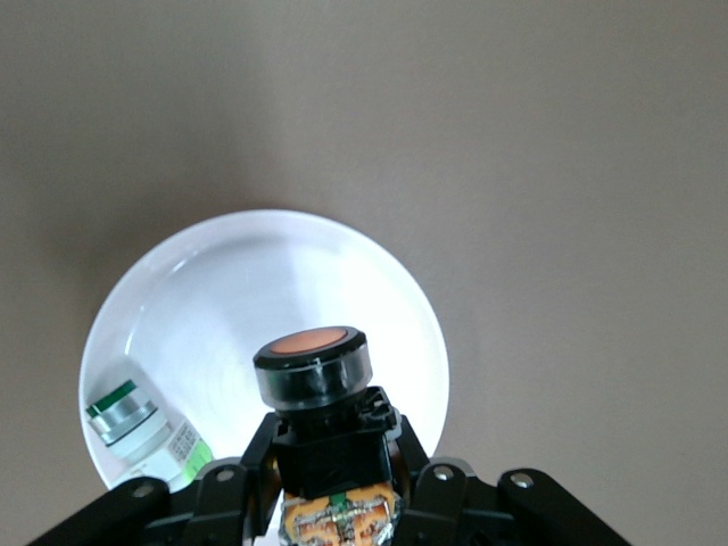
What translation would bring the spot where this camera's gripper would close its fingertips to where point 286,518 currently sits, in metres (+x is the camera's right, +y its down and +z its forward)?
(-0.013, 0.011, -0.037)

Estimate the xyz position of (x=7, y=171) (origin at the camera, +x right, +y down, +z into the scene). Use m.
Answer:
(-0.175, -0.050, 0.212)

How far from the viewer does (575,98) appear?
0.252 m

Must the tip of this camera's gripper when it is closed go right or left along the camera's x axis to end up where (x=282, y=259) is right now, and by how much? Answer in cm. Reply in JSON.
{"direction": "left", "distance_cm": 3.3}

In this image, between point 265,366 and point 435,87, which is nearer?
point 265,366

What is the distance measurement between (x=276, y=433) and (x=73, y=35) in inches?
8.45

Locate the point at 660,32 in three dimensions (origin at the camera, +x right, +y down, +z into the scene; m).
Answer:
(0.172, -0.143, 0.256)

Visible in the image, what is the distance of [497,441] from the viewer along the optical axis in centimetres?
26.2

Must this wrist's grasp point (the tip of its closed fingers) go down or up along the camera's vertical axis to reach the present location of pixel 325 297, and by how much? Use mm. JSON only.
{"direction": "up", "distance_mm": 48}

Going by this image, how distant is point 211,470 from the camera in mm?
117

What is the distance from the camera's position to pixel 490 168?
24.8 cm

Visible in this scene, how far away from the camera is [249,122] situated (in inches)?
8.95

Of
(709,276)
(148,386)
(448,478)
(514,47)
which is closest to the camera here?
(448,478)

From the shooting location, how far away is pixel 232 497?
0.105 m

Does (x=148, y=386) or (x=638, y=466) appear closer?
(x=148, y=386)

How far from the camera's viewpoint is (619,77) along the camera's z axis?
0.836 ft

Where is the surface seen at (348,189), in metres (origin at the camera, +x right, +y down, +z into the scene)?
(-0.010, -0.046, 0.237)

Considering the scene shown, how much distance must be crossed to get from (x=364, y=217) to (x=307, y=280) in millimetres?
46

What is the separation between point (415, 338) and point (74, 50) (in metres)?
0.224

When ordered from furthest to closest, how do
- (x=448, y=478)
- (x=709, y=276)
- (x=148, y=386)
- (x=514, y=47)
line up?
(x=709, y=276)
(x=514, y=47)
(x=148, y=386)
(x=448, y=478)

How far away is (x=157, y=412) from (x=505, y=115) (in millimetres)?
242

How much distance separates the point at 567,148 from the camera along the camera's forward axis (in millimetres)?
254

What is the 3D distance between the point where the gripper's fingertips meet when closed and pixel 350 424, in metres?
0.038

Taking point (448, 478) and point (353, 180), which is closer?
point (448, 478)

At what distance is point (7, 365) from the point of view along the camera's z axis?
0.219 meters

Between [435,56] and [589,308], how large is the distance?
172mm

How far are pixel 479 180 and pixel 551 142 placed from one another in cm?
4.9
